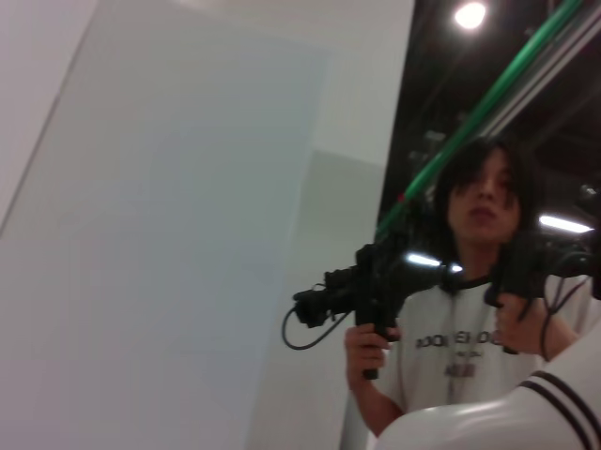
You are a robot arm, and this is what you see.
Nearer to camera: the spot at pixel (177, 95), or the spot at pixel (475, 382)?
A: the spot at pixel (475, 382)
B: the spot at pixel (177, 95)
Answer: B: the spot at pixel (177, 95)
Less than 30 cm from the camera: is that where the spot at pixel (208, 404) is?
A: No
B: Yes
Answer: A: No
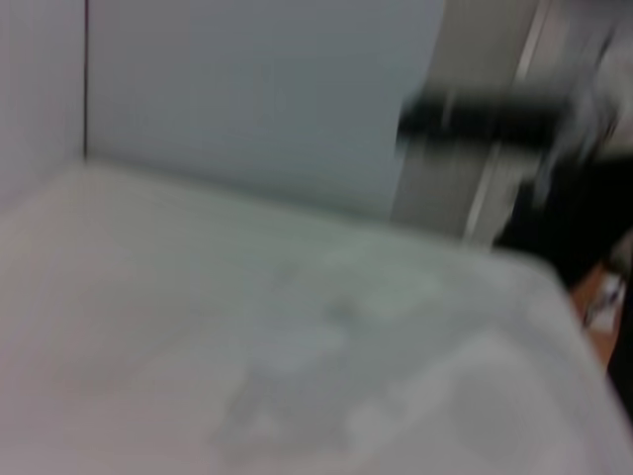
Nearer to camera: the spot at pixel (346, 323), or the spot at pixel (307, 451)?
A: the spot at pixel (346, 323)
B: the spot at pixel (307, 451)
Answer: B: the spot at pixel (307, 451)
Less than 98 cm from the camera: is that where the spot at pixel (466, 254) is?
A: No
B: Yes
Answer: B: Yes
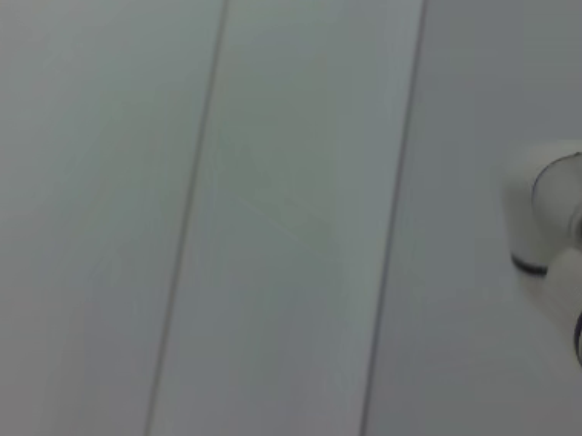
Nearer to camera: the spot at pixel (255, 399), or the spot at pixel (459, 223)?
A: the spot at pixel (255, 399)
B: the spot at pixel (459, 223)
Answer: A: the spot at pixel (255, 399)
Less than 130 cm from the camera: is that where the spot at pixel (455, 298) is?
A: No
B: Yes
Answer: B: Yes
